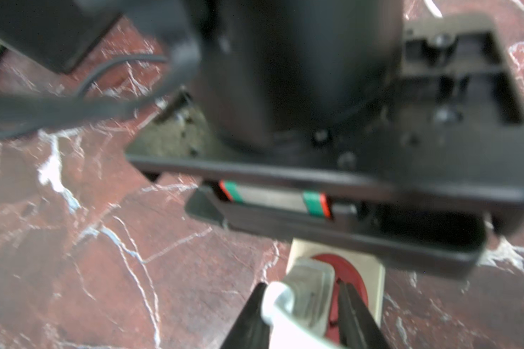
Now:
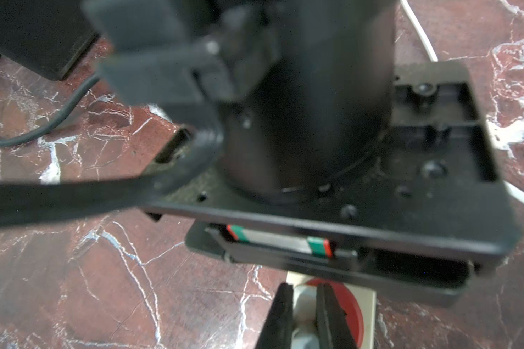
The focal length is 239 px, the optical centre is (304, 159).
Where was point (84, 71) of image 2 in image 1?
[90, 66]
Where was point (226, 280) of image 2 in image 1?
[231, 280]
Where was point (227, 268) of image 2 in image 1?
[233, 267]
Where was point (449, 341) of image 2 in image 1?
[474, 348]
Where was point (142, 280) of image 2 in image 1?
[142, 279]
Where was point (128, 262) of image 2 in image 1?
[127, 259]
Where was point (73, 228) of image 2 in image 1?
[71, 223]
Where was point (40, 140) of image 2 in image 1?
[40, 132]
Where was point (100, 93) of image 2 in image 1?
[106, 86]
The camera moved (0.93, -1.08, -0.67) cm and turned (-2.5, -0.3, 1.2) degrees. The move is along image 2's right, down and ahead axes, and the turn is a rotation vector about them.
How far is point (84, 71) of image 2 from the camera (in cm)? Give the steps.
Match in image 1: (90, 66)
Lens distortion: small, but non-square pixels can throw off triangulation
Depth by eye ≈ 26.1 cm
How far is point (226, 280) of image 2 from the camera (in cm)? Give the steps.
Match in image 1: (231, 280)
Lens distortion: small, but non-square pixels can throw off triangulation
Depth by eye ≈ 16.1 cm
